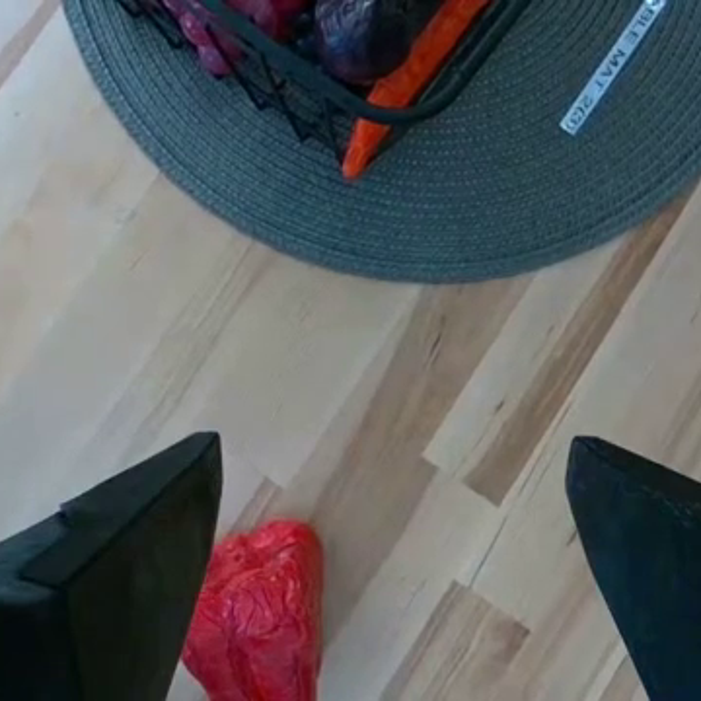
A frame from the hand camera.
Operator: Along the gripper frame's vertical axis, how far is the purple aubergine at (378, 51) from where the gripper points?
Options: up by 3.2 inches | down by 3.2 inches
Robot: up by 3.2 inches
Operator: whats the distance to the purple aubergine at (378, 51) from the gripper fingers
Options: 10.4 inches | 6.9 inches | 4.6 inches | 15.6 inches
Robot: 6.9 inches
